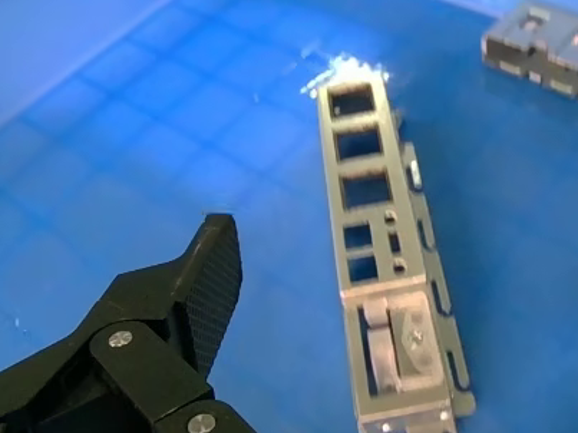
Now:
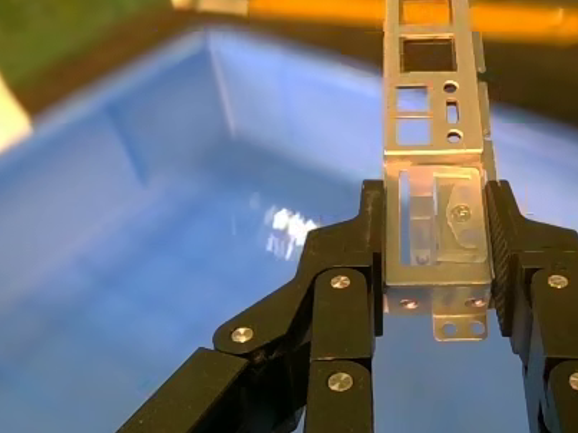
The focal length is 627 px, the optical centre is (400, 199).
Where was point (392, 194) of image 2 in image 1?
moved
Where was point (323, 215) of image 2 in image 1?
[355, 23]
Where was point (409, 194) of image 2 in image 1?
moved
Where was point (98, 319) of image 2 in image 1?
[98, 135]
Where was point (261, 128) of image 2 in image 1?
out of view
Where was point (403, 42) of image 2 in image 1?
moved
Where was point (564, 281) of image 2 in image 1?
on the gripper
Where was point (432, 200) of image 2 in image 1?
moved
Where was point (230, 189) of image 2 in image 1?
out of view
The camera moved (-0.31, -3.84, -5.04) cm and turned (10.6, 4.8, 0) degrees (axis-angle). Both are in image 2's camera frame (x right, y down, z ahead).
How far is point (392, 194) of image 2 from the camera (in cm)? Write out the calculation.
Match in image 1: it moved, so can't triangulate
Depth by eye ≈ 15.9 cm
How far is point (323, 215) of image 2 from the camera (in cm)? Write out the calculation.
Match in image 1: (355, 23)
Lens distortion: small
Corrected for the turn = (355, 23) rotated by (-10.6, -4.8, 0) degrees = (304, 142)
Disparity in y = 142 − 215 = -73 px
Pixels from centre = 142 − 199 = -57 px
Depth = (focal length × move down − pixels from centre × move ahead) ÷ disparity = (627 × (-3.84) − (-57) × (-5.04)) ÷ (-73) = (-2407.68 − 287.28) ÷ (-73) = -2694.96 ÷ (-73) = 36.9 cm
